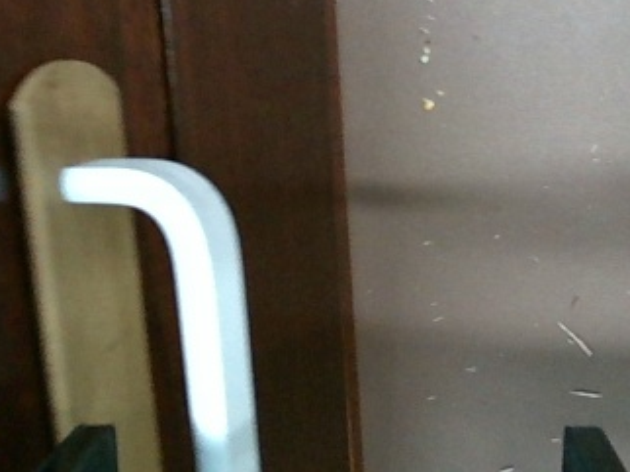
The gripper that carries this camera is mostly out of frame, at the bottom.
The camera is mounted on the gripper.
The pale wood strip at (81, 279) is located 0.07 metres from the end effector's fingertips.
